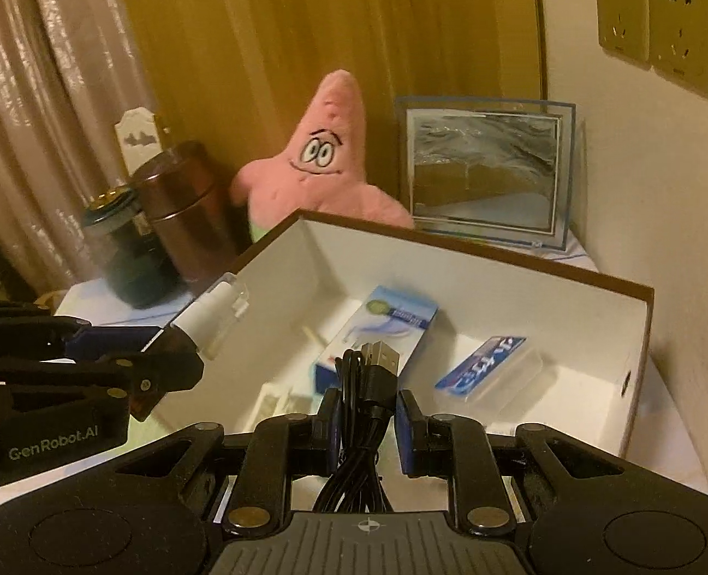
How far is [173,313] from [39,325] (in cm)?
40.1

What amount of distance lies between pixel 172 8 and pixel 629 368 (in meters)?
0.60

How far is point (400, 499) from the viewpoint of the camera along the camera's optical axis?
270 millimetres

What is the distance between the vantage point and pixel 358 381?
0.444ft

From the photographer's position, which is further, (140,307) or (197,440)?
(140,307)

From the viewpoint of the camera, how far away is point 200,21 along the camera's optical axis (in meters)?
0.39

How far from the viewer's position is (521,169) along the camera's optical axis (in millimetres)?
425

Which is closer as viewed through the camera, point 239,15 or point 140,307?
point 239,15

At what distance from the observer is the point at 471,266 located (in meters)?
0.32

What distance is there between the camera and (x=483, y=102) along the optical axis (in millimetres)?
417

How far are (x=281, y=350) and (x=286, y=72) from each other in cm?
32.8

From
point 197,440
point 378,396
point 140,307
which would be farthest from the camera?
point 140,307

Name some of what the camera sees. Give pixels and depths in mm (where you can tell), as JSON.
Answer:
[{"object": "blue-white carton", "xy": [385, 327], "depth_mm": 346}, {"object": "coiled black USB cable", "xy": [363, 387]}, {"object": "small blue packet", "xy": [482, 368], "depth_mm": 301}, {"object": "bottle", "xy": [212, 320], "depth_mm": 194}]

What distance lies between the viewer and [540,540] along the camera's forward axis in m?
0.05

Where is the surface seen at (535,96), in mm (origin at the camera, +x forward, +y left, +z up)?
(460, -237, 255)

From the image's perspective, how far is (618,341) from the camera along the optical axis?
0.27 m

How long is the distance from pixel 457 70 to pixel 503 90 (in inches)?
2.64

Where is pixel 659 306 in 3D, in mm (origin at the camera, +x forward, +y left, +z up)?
(300, -282, -15)
